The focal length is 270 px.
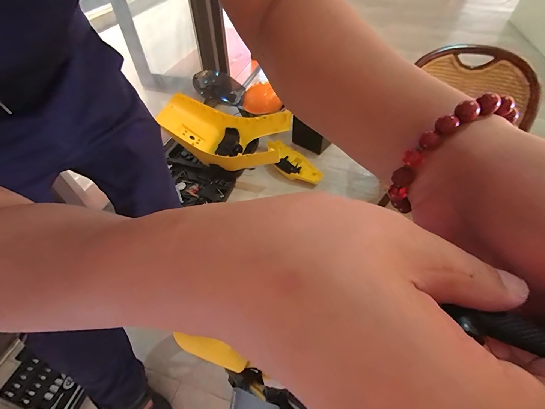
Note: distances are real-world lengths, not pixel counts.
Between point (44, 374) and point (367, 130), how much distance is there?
46.64 inches

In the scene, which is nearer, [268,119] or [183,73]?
[268,119]

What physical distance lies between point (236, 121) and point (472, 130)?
54.15 inches

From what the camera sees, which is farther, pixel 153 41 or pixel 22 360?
pixel 153 41

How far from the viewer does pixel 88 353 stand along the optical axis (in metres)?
0.635

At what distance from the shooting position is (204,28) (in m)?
1.502

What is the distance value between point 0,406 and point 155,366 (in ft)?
1.468

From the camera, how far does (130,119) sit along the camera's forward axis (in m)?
0.498

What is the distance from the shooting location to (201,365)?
0.843 meters

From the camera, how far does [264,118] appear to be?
1359 millimetres

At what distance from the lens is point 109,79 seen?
18.72 inches

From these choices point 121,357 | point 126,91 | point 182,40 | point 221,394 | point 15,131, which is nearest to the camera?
point 15,131

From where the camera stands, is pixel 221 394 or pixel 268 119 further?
pixel 268 119

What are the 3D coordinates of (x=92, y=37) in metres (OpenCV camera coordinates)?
(-0.310, -0.287, 0.458)

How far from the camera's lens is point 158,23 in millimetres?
1253

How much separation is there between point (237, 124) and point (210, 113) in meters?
0.152

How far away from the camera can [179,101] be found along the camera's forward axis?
53.02 inches

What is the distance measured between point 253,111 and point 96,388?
1350 millimetres

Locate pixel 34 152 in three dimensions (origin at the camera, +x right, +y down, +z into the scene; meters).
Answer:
(-0.354, -0.077, 0.396)

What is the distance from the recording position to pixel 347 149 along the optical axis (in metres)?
0.178

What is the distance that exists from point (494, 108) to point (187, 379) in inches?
38.56

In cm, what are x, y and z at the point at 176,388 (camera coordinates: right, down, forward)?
(-29.1, 55.6, 80.7)

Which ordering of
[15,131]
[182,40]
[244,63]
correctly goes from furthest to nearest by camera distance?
1. [244,63]
2. [182,40]
3. [15,131]
